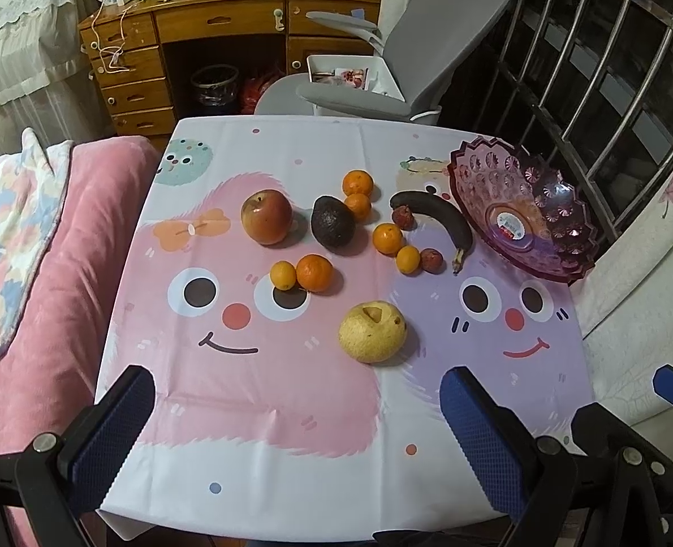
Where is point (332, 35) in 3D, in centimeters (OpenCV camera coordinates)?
(1.3, -86.6, 106.1)

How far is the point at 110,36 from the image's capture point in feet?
2.893

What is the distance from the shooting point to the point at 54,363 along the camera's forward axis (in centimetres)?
45.0

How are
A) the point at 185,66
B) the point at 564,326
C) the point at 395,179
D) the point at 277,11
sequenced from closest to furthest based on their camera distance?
the point at 564,326 < the point at 395,179 < the point at 277,11 < the point at 185,66

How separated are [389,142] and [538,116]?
0.409 meters

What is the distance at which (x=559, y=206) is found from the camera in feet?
1.663

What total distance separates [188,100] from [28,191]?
3.279 ft

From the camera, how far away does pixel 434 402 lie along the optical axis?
36.9cm

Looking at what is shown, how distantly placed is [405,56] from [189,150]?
0.645 m

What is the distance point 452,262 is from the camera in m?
0.467

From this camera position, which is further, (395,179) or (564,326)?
(395,179)

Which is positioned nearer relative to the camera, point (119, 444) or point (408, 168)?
point (119, 444)

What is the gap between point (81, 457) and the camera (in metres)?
0.059

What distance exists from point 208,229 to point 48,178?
0.584 metres

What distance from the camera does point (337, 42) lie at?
1.078 metres

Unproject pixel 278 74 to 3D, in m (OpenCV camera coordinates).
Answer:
(-0.247, -0.928, 1.422)

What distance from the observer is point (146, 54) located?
1.005 metres

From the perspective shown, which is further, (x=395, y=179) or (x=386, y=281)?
(x=395, y=179)

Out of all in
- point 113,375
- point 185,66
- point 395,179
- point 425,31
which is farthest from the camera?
point 185,66

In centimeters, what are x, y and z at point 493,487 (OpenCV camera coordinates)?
(4.5, 5.7, 7.5)

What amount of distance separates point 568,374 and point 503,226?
0.247 meters

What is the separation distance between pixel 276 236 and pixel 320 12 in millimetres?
923

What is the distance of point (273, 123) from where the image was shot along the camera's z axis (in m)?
0.582
